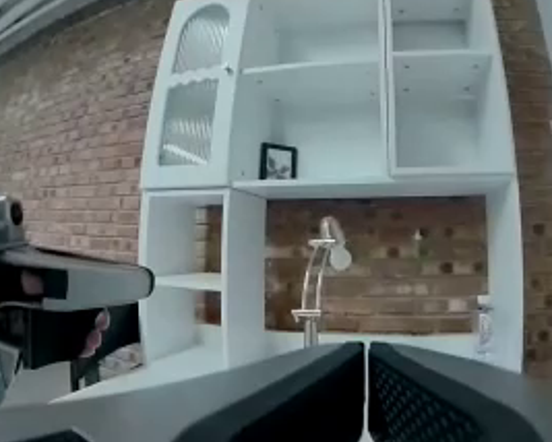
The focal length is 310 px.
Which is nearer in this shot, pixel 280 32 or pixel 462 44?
pixel 462 44

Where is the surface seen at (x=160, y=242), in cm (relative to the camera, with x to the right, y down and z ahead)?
(-34.5, 6.6, 95.7)

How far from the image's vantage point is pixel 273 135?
41.23 inches

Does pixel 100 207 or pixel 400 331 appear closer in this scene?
pixel 400 331

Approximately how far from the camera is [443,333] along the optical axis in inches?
33.69

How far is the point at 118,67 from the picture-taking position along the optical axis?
151.1 centimetres

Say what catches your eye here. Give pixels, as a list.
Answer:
- lamp (317, 267)

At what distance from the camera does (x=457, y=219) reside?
85.8cm

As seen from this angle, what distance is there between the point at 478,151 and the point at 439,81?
9.68 inches

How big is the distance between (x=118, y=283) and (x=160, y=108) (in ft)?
2.757

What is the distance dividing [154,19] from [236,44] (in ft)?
3.204

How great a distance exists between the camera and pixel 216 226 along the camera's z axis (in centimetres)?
116.5

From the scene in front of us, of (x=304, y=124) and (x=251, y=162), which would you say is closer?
(x=251, y=162)

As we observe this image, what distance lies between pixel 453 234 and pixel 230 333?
0.709 metres

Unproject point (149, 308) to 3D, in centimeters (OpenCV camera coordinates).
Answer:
(-36.6, 24.9, 90.8)

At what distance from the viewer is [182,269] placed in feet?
3.444

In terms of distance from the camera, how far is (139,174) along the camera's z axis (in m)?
1.368

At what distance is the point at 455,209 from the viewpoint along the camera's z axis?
86.2 cm
